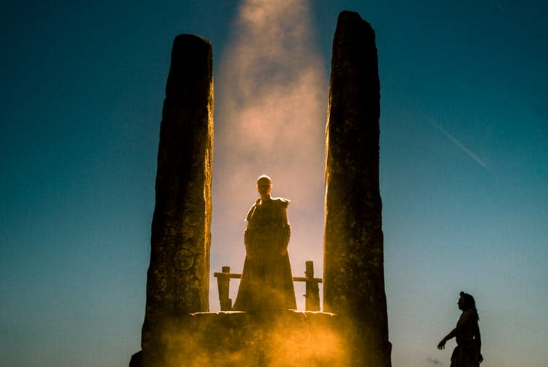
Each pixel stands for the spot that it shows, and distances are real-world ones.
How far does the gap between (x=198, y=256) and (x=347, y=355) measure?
2374mm

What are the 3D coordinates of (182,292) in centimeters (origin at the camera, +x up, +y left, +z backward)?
(-146, 124, -680)

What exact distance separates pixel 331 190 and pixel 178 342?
9.78 ft

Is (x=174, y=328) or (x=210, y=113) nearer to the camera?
(x=174, y=328)

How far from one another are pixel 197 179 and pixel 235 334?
2.25 metres

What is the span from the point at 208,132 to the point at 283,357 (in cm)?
339

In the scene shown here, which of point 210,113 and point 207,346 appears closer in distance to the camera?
point 207,346

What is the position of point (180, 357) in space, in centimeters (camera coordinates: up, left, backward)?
(-217, 117, -632)

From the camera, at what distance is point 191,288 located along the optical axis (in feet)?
22.5

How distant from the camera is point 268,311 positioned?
641 centimetres

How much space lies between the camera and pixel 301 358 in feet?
20.5

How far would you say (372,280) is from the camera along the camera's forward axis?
6922 mm

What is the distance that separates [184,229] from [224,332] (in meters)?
1.58

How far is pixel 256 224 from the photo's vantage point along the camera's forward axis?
24.3 feet

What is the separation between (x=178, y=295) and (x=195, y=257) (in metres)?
0.55

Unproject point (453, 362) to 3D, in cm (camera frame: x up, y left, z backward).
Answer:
(-261, -262, -738)

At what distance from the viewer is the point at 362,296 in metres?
6.83

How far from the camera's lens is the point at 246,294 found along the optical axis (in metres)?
7.20

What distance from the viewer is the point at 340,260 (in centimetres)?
704

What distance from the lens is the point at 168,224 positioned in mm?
7074
